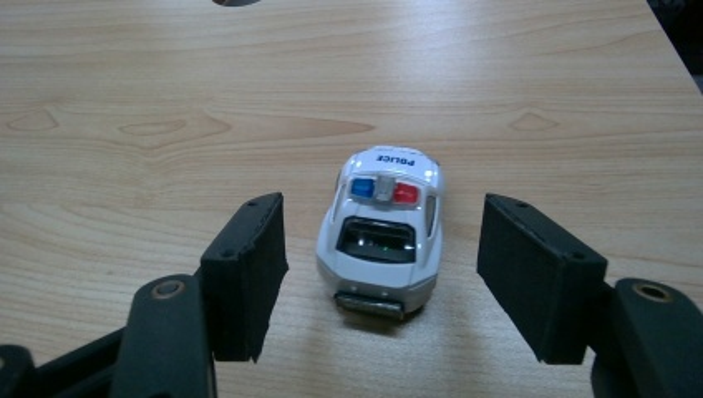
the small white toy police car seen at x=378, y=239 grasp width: 40 mm.
